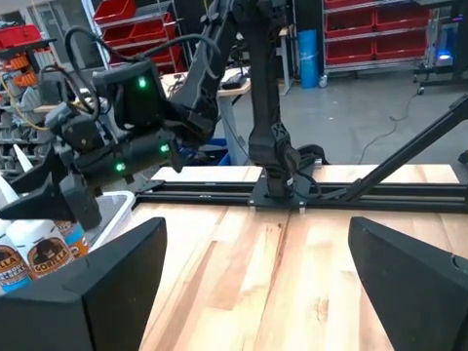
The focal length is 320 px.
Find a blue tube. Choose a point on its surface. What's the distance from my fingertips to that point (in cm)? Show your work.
Where the fingertips would meet: at (261, 233), depth ≈ 11.0 cm
Blue tube: at (308, 52), depth ≈ 433.3 cm
Forward = object depth - fingertip depth = 433.3 - 11.0 = 422.3 cm
Right of the fingertips ≈ 104.8 cm
Down from the fingertips ≈ -176.3 cm
Total distance = √(forward² + right² + down²) = √(422.3² + 104.8² + (-176.3)²) = 469.5 cm
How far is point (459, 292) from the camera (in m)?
0.06
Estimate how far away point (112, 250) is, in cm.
7.8
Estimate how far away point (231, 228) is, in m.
0.66
